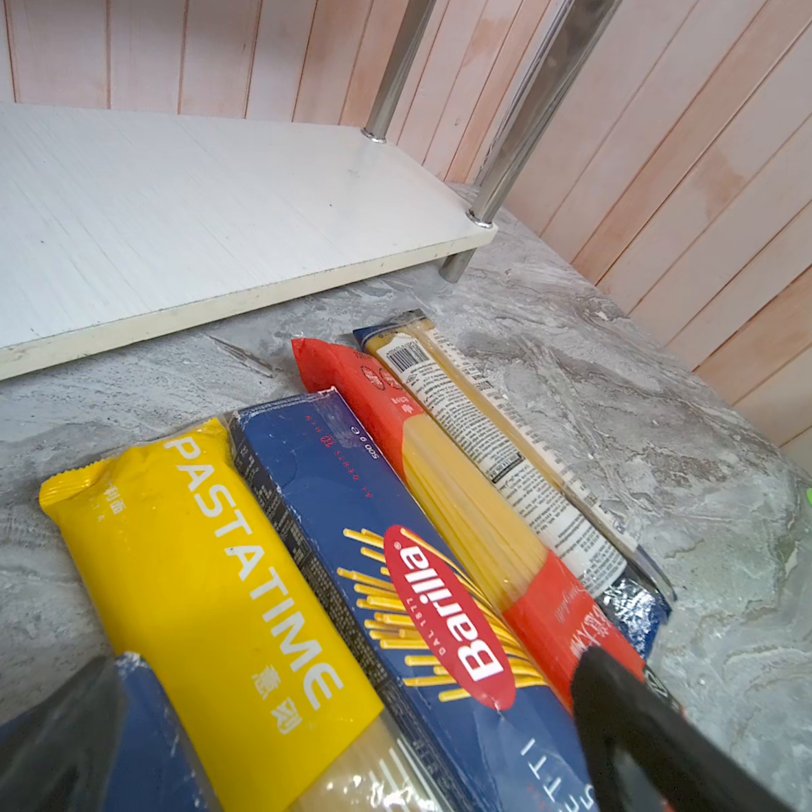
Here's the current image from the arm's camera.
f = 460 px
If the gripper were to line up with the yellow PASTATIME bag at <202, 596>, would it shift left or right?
Left!
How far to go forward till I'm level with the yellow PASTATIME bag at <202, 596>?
Approximately 7.4 cm.
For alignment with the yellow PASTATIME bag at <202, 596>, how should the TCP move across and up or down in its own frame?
Left: 5.6 cm, then down: 5.6 cm.
